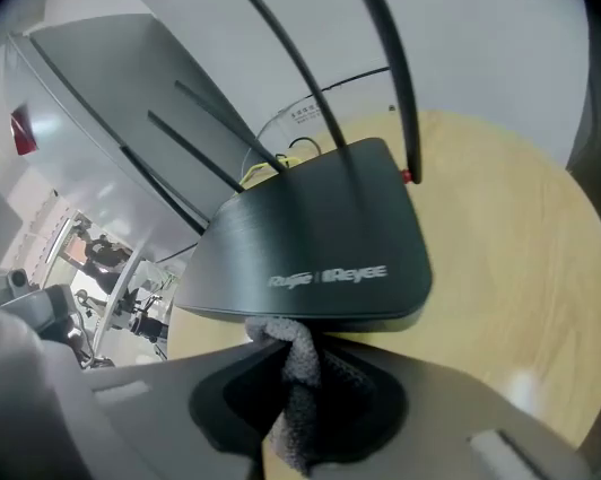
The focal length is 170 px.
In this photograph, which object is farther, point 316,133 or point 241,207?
point 316,133

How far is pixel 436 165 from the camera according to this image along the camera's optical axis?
15.0 centimetres

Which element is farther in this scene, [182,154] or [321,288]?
[182,154]

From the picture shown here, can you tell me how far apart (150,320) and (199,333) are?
0.565 m

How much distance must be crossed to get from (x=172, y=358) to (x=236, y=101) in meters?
0.601

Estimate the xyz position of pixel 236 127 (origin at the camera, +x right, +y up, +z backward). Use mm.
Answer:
(-78, 139, -184)

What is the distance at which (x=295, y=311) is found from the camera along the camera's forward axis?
9.9 centimetres

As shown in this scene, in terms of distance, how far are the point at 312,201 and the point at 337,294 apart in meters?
0.081

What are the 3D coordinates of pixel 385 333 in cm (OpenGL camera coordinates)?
(5.5, -5.9, -9.3)

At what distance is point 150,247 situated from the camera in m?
0.514

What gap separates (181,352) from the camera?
0.174 m

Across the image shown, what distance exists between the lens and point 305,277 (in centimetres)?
9.7

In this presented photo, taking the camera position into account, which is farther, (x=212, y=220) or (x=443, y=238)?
(x=212, y=220)

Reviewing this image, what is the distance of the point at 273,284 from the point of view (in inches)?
4.18

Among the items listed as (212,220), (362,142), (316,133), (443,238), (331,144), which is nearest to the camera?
(443,238)

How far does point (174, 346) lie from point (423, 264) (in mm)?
305

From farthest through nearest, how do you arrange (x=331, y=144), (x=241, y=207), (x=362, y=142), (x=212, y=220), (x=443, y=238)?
(x=331, y=144), (x=212, y=220), (x=241, y=207), (x=362, y=142), (x=443, y=238)

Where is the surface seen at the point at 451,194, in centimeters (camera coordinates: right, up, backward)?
(13.6, 4.3, -12.3)

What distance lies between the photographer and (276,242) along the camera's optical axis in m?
0.130

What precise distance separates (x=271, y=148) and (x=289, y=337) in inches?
21.54

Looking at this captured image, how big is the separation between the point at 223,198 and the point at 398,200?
0.515 m

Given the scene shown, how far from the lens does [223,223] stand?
0.211 m

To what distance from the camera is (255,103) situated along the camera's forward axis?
0.392 m
